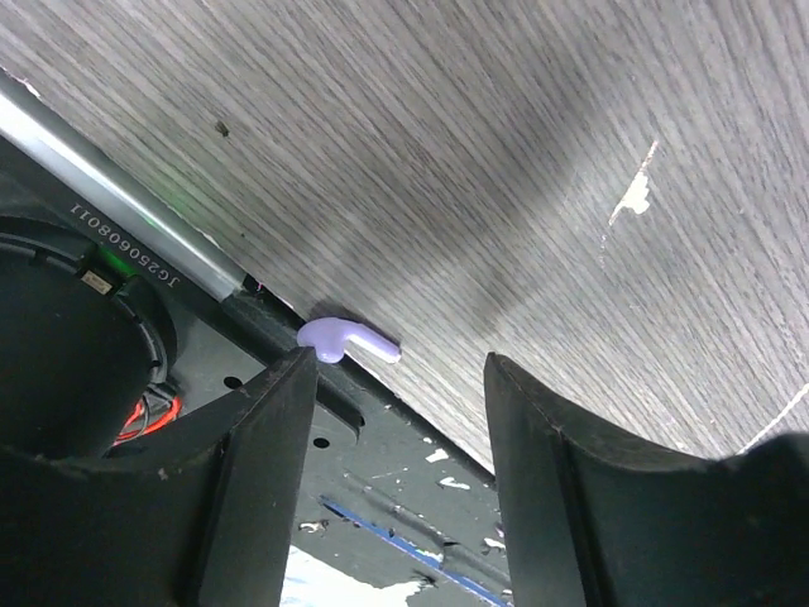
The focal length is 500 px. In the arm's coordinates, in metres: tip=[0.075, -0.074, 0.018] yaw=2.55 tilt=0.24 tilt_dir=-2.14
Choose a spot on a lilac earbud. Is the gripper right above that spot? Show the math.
Lilac earbud: pixel (326, 335)
Going straight down, the gripper lands at: (398, 332)
Gap right in the image ~ -0.022 m
Gap up in the image ~ 0.004 m
Image right, in the arm's axes = (cos(yaw), sin(yaw)) = (cos(2.55), sin(2.55)) = (-0.830, 0.558)
Image up, in the arm's axes = (-sin(yaw), cos(yaw)) = (-0.558, -0.830)
Move = gap right * image right + gap up * image up = -0.022 * (-0.830, 0.558) + 0.004 * (-0.558, -0.830) = (0.016, -0.016) m
New position = tip + move = (0.075, -0.074) + (0.016, -0.016) = (0.091, -0.090) m
Length of the move = sqrt(0.016**2 + (-0.016)**2) = 0.023 m
Lined up (within 0.02 m)? 0.023 >= 0.02, so no
